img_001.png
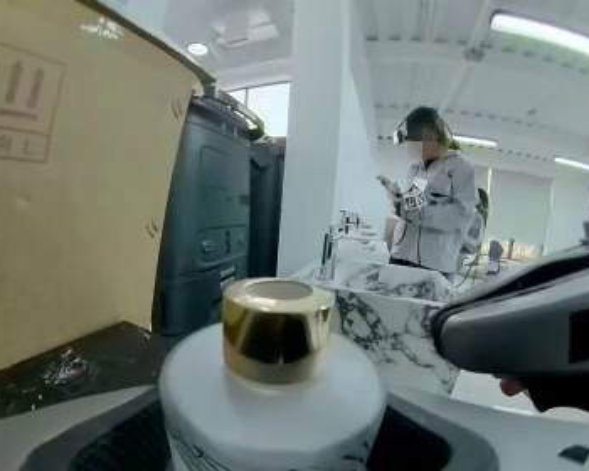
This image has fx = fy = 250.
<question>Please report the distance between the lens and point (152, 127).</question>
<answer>0.204 meters</answer>
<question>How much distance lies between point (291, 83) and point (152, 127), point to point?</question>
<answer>1.114 meters</answer>
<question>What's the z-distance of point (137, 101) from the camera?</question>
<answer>0.179 meters</answer>
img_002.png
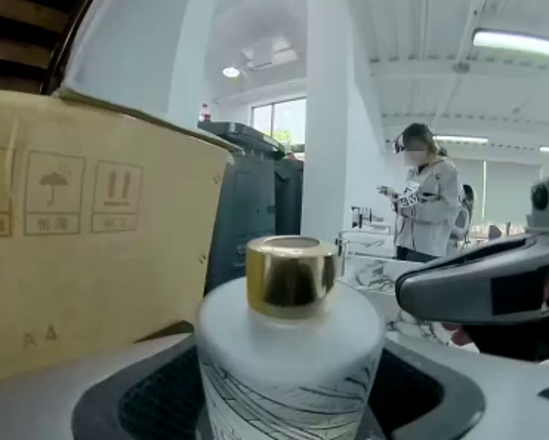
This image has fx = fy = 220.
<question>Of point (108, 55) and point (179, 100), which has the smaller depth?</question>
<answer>Point (179, 100)</answer>
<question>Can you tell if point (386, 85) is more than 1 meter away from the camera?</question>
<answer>Yep</answer>
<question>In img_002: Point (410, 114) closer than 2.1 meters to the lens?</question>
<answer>Nope</answer>
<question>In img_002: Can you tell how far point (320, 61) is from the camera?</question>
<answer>1.144 meters</answer>
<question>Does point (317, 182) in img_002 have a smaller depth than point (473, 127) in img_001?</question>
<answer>Yep</answer>
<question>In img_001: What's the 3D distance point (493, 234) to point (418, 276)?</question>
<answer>6.167 meters</answer>
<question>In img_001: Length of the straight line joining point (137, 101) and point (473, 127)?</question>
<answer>5.234 meters</answer>
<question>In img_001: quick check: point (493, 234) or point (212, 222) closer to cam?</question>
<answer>Point (212, 222)</answer>
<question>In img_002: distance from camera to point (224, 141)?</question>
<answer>0.307 meters</answer>
